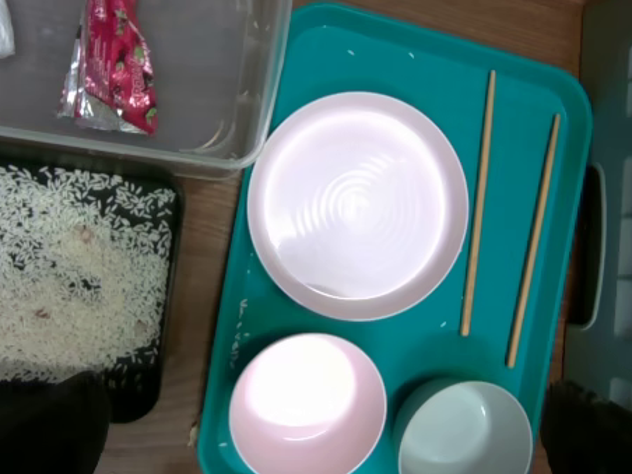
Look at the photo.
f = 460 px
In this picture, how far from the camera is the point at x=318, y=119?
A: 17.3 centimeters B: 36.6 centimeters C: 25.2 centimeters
B
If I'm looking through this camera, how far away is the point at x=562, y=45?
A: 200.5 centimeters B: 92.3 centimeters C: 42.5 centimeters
C
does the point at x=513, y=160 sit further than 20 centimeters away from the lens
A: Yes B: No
A
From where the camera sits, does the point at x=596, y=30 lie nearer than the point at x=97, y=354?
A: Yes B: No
B
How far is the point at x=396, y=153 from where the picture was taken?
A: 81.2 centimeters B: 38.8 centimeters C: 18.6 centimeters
B
